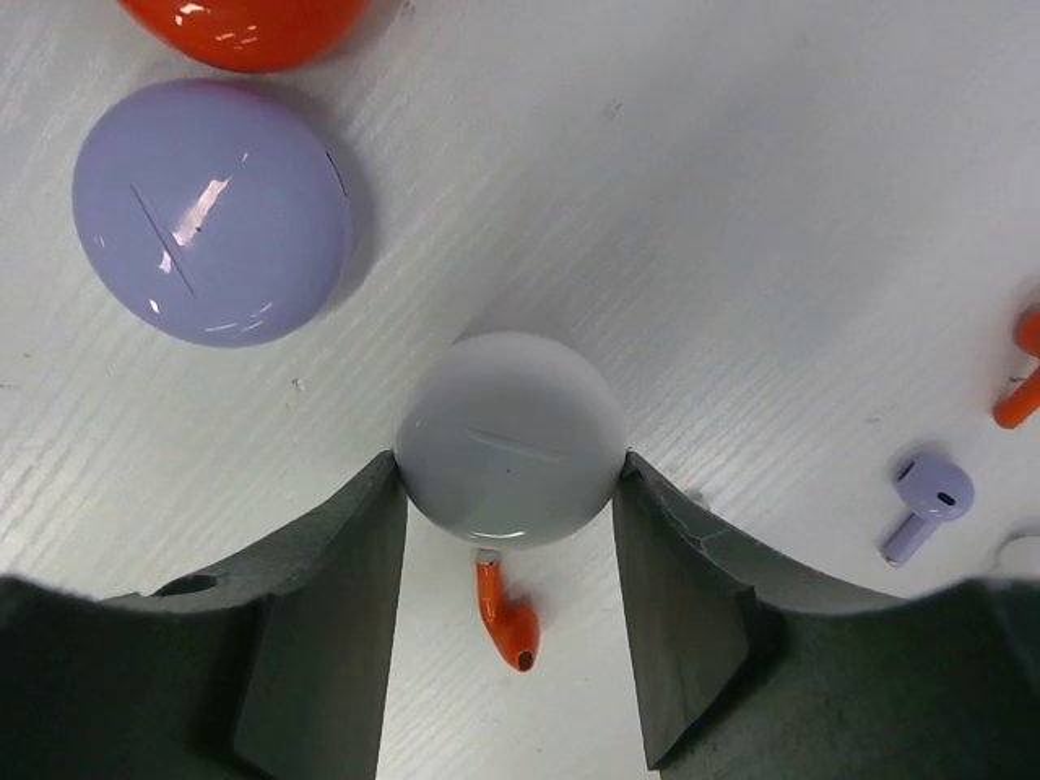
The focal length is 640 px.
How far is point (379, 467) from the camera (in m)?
0.129
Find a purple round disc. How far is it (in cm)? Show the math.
Position in the image: (212, 207)
Edges: (75, 213), (350, 213)
Span in pixels = 350 - 75 = 275 px
True span ≈ 4.7 cm
Depth = focal length * true span / span in pixels = 640 * 4.7 / 275 = 10.9 cm
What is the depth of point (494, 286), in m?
0.139
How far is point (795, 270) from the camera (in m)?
0.141
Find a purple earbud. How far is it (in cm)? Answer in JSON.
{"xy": [936, 491], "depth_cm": 15.5}
